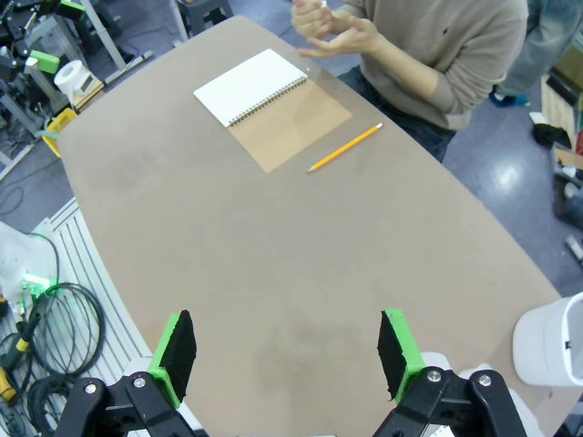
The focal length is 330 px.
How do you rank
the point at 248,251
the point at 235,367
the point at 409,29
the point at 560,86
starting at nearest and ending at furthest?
the point at 235,367, the point at 248,251, the point at 409,29, the point at 560,86

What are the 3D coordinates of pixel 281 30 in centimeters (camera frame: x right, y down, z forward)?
(-7.8, -134.0, 197.4)

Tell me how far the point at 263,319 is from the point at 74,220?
609 mm

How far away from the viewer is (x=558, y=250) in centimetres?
133.8

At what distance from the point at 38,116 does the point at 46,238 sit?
1789 millimetres

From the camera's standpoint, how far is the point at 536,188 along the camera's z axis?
1.474 meters

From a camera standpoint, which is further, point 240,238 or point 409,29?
point 409,29

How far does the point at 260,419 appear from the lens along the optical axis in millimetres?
431

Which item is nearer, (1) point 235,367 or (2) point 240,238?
(1) point 235,367

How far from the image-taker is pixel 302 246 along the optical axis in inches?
20.67

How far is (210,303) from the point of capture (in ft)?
1.645

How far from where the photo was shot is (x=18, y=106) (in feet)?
5.413

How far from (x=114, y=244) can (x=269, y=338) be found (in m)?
0.332

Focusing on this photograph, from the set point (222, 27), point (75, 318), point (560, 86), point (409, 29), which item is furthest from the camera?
point (560, 86)

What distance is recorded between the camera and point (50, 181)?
1689mm

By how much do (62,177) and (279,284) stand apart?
1878mm

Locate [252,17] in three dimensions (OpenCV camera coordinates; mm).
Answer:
(-288, -1525, 2057)

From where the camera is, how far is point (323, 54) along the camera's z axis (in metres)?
0.549

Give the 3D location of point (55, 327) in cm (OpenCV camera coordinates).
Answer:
(-58.0, 24.3, 63.6)

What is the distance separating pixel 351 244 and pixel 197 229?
10.15 inches

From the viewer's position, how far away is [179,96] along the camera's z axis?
672mm

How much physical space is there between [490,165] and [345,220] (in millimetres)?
1446

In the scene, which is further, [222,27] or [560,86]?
[560,86]
